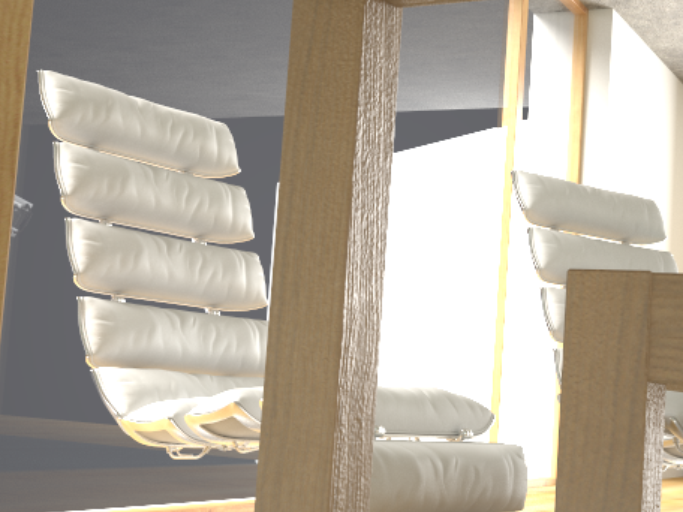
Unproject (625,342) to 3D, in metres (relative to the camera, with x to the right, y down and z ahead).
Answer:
(0.13, 0.04, 0.61)

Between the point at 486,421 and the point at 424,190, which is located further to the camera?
the point at 424,190

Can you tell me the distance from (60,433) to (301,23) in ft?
8.07

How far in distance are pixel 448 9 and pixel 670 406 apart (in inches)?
137

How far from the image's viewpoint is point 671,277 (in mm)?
601

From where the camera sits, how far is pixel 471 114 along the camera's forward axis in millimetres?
5509

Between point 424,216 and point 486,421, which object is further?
point 424,216

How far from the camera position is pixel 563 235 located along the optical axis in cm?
332

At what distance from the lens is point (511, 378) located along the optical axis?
19.7 ft

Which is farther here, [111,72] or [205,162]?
[111,72]

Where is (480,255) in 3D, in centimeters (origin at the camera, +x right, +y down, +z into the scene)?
(59, 0, 563)

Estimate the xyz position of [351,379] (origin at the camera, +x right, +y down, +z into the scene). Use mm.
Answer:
(6, 77, 827)

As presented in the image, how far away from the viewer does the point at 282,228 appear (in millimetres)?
845

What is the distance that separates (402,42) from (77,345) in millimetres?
2126

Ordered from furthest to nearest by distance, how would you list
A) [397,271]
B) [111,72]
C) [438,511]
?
[397,271]
[111,72]
[438,511]

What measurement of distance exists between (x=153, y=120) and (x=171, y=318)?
17.8 inches

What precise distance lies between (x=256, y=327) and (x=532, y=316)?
11.8 ft

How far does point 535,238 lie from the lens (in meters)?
3.29

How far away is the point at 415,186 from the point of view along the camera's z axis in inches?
197

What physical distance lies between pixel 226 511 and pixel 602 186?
3.57 metres

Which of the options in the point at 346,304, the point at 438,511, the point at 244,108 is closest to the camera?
the point at 346,304

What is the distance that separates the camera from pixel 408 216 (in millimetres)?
4953

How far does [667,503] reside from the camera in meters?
5.73
